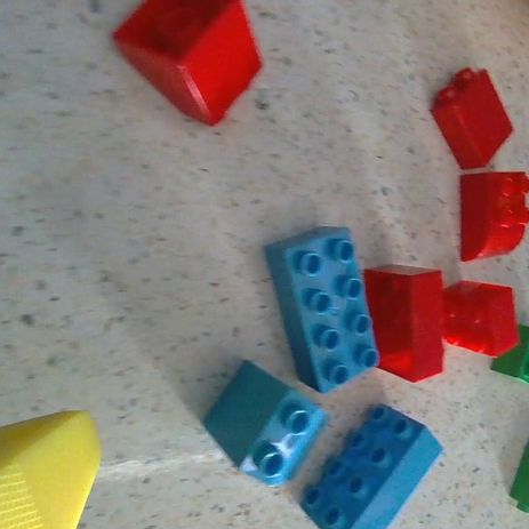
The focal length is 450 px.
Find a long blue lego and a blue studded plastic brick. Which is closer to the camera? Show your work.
Long blue lego: at (367, 482), depth ≈ 19.3 cm
Blue studded plastic brick: at (313, 265), depth ≈ 17.3 cm
Compare the depths: 17.3 < 19.3
Closer to the camera: blue studded plastic brick
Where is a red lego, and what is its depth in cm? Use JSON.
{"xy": [191, 46], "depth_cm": 13.4}
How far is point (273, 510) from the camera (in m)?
0.199
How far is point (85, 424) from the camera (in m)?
0.089
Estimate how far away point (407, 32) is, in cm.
21.2
